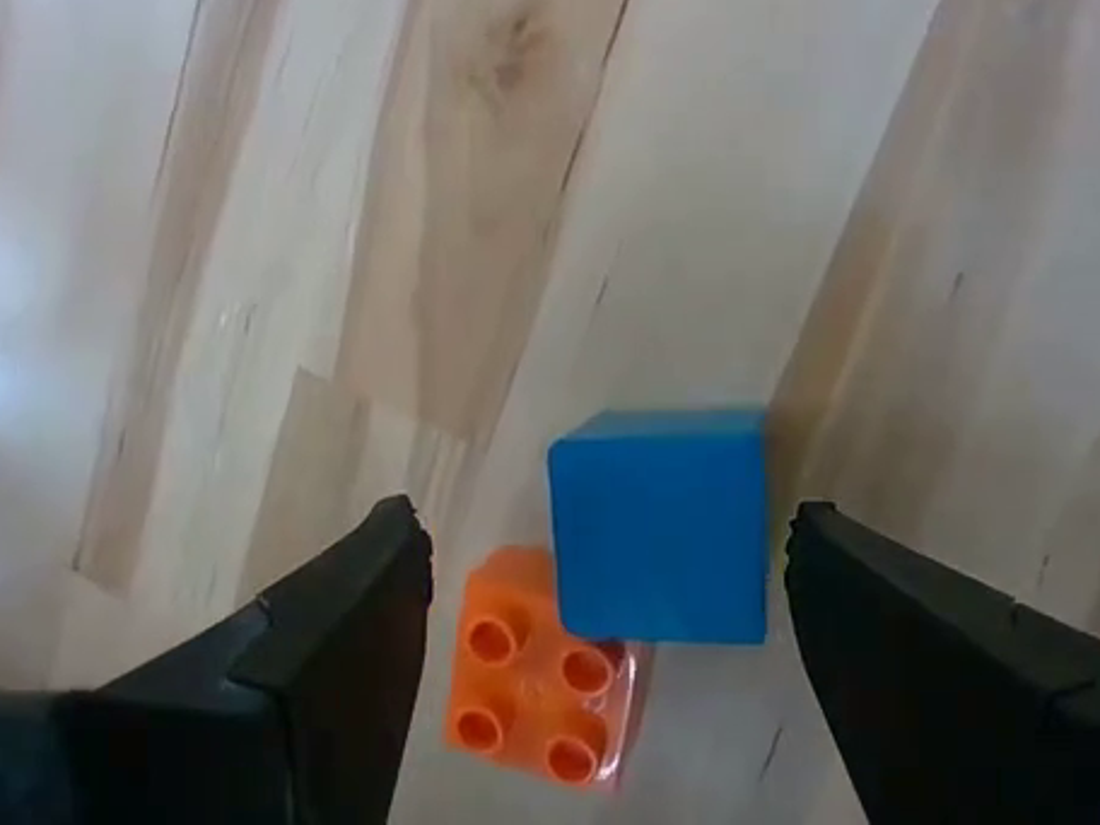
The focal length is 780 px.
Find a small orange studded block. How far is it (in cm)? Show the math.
Pixel: (541, 691)
Endpoints: (455, 652), (639, 677)
Apparent size = √((639 − 455)² + (677 − 652)²) = 186 px
Actual size ≈ 3.1 cm
Distance from the camera = focal length × actual size ÷ apparent size = 780 × 3.1 ÷ 186 = 13.0 cm
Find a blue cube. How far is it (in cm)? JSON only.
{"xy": [657, 524], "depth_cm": 11.2}
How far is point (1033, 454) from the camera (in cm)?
12.1
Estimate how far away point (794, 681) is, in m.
0.136
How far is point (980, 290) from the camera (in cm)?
12.0
